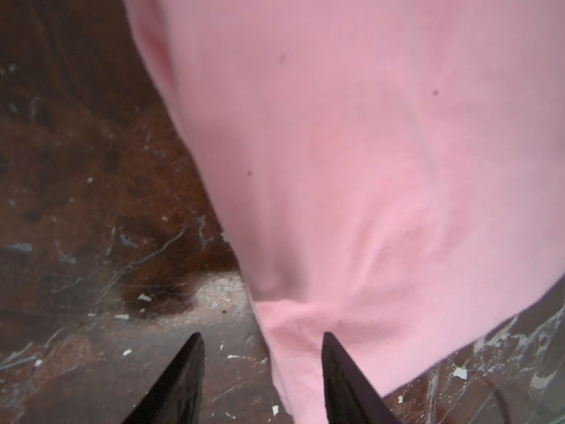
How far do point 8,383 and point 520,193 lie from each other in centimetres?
23.9

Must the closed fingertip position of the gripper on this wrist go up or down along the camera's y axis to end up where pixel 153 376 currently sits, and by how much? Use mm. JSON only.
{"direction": "down", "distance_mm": 22}

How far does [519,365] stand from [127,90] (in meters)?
0.422

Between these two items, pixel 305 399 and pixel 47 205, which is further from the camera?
pixel 305 399

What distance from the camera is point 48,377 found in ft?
0.288

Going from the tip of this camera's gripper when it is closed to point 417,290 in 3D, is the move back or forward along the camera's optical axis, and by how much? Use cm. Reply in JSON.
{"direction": "forward", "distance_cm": 3.2}

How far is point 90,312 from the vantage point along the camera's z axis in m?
0.088

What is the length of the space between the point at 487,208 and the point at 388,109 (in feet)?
0.241

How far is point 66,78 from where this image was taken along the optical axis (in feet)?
0.224

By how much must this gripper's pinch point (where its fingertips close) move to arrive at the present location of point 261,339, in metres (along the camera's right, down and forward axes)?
(-0.003, 0.013, 0.033)

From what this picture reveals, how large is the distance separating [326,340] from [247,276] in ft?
0.139

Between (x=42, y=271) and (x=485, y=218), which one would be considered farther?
(x=485, y=218)

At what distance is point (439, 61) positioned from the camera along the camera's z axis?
9.6 cm

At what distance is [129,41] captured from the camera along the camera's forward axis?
0.238 feet

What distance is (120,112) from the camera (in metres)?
0.076

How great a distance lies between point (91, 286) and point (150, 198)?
0.039 meters

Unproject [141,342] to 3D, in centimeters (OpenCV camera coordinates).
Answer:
(-6.3, 5.4, 10.0)

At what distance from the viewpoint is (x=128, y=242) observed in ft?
0.288

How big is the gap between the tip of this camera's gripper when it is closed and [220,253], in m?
0.040

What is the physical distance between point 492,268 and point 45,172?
0.206m

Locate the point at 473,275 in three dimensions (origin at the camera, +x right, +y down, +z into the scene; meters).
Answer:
(0.099, 0.031, 0.134)

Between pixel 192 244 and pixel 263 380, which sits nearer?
pixel 192 244

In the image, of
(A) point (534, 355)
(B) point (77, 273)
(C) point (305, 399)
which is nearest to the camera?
(B) point (77, 273)

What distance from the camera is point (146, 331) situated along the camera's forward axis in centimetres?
10.0

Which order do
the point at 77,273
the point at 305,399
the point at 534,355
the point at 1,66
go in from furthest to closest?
the point at 534,355 → the point at 305,399 → the point at 77,273 → the point at 1,66

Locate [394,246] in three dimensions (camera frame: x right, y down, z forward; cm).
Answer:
(5.1, 1.5, 11.5)

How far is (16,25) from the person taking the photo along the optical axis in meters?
0.061
